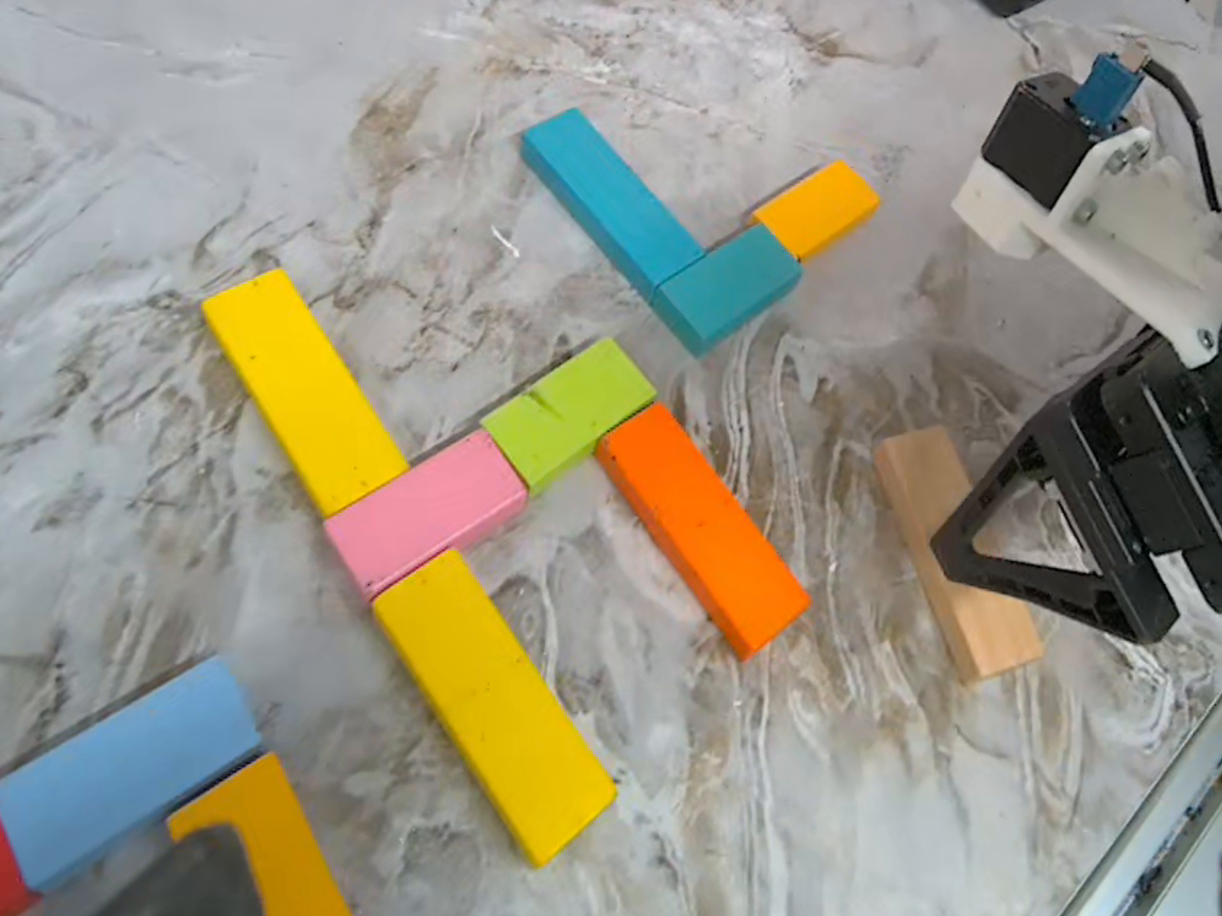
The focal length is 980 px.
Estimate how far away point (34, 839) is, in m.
0.251
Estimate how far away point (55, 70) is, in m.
0.385
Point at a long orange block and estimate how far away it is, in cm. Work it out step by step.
Pixel: (700, 528)
Opposite edges: (625, 422), (779, 633)
Size in the image = √((779 − 625)² + (633 − 422)²) = 261 px
Actual size ≈ 8.8 cm
Distance from the camera = focal length × actual size / size in the image = 980 × 8.8 / 261 = 33.0 cm
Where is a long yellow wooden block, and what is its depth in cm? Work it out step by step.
Pixel: (303, 392)
Opposite edges: (242, 284), (367, 494)
Size in the image = √((367 − 242)² + (494 − 284)²) = 244 px
Actual size ≈ 8.6 cm
Distance from the camera = focal length × actual size / size in the image = 980 × 8.6 / 244 = 34.5 cm
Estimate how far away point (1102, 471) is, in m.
0.269
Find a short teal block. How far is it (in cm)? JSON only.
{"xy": [728, 289], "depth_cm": 40.2}
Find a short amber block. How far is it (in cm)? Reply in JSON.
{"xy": [819, 207], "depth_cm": 44.1}
